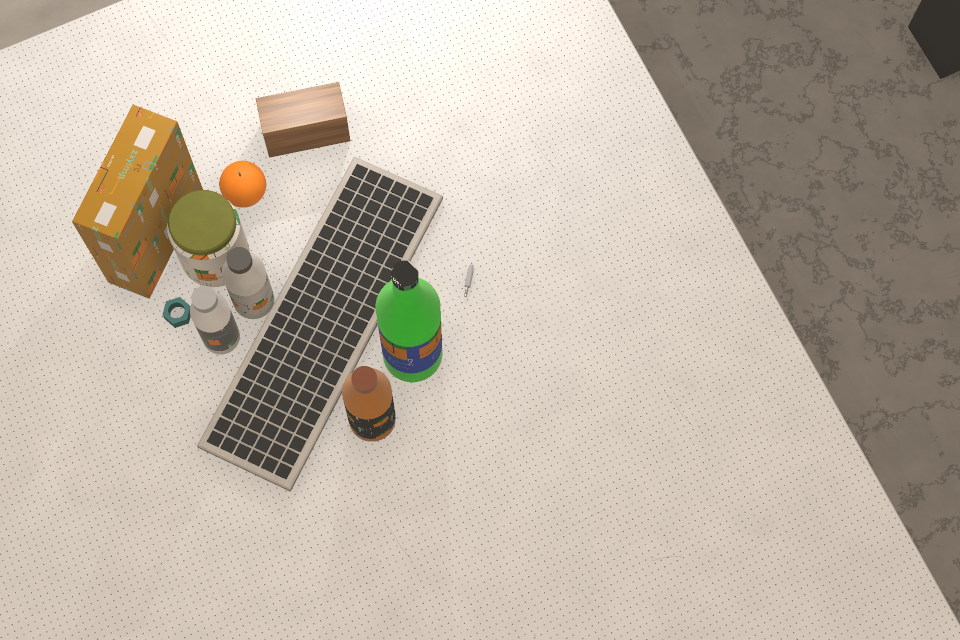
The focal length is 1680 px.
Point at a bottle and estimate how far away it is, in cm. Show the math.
Location: (369, 404)
Edge pixels: (345, 408), (392, 398)
Size in pixels = √((392 − 345)² + (408 − 398)²) = 48 px
Physical size ≈ 5.6 cm
Depth = focal length × physical size / size in pixels = 1680 × 5.6 / 48 = 196.0 cm
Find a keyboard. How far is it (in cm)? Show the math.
Location: (319, 325)
Edge pixels: (243, 469), (396, 175)
Size in pixels = √((396 − 243)² + (469 − 175)²) = 331 px
Physical size ≈ 43.2 cm
Depth = focal length × physical size / size in pixels = 1680 × 43.2 / 331 = 219.3 cm
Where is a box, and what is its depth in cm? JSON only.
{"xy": [136, 200], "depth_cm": 197.3}
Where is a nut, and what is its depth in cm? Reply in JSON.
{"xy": [173, 305], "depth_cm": 214.8}
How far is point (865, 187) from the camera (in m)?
2.939
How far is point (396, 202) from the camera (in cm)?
218.7
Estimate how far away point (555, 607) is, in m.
2.041
